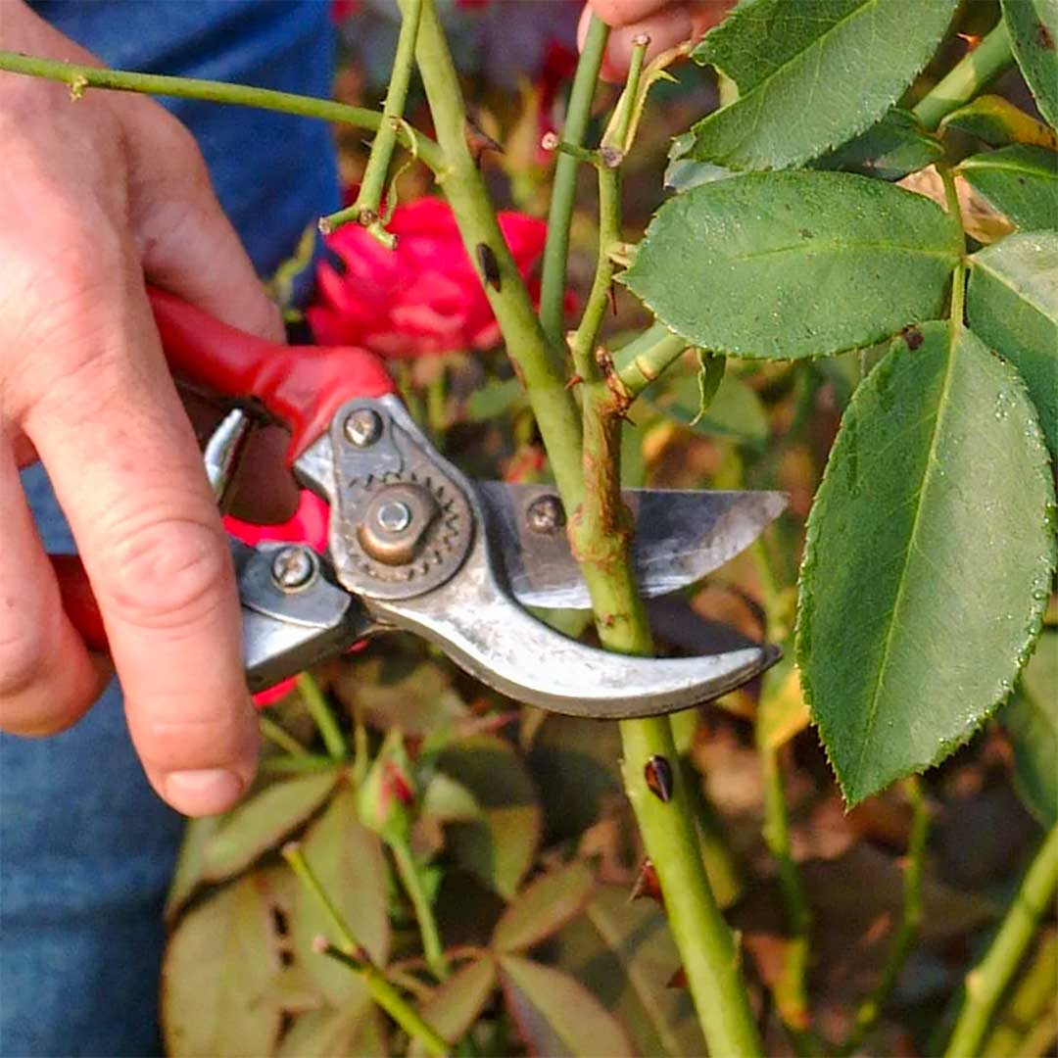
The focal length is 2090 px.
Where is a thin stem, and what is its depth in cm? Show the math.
Pixel: (602, 578)
Opposite edges: (424, 8), (743, 1052)
Apparent span = √((743 - 424)² + (1052 - 8)²) = 1092 px
Physical span ≈ 20.6 cm
Depth = focal length · physical span / apparent span = 2090 · 20.6 / 1092 = 39.4 cm
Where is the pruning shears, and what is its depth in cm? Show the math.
Pixel: (430, 539)
Opposite edges: (170, 364), (757, 671)
Apparent span = √((757 - 170)² + (671 - 364)²) = 662 px
Physical span ≈ 13.9 cm
Depth = focal length · physical span / apparent span = 2090 · 13.9 / 662 = 43.9 cm
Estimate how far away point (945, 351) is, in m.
0.312
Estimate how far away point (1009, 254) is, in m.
0.316
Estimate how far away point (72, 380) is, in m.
0.407
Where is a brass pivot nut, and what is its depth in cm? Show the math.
Pixel: (397, 523)
Opposite edges: (372, 557), (422, 487)
Apparent span = √((422 - 372)² + (557 - 487)²) = 86 px
Physical span ≈ 1.8 cm
Depth = focal length · physical span / apparent span = 2090 · 1.8 / 86 = 43.7 cm
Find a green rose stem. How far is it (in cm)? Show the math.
Pixel: (568, 183)
Opposite edges: (550, 339), (594, 18)
Apparent span = √((594 - 550)² + (339 - 18)²) = 324 px
Physical span ≈ 6.0 cm
Depth = focal length · physical span / apparent span = 2090 · 6.0 / 324 = 38.7 cm
